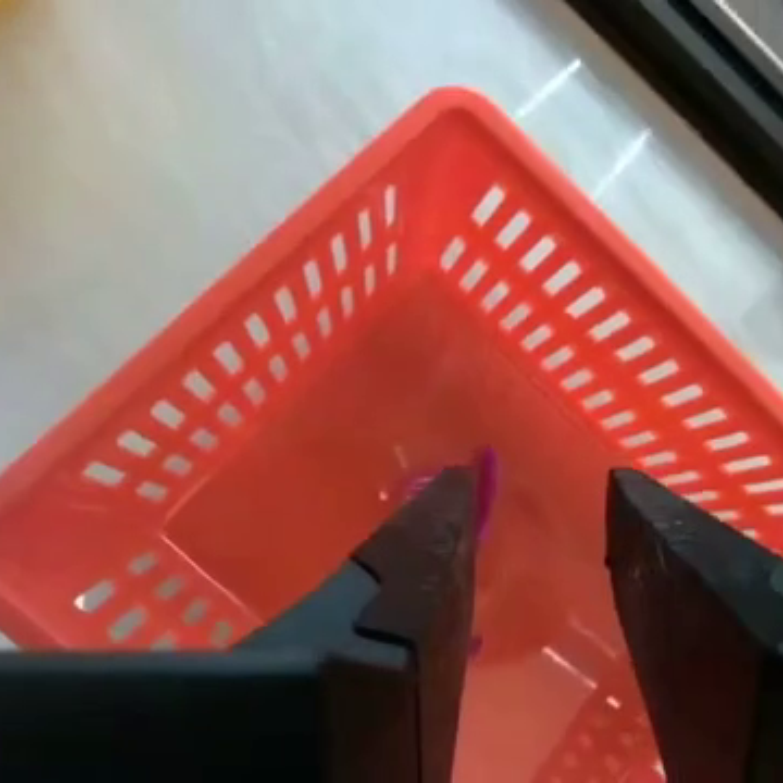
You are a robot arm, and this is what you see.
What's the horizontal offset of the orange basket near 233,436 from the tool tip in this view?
Left 6.7 cm.
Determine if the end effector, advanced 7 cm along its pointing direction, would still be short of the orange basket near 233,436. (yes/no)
No.
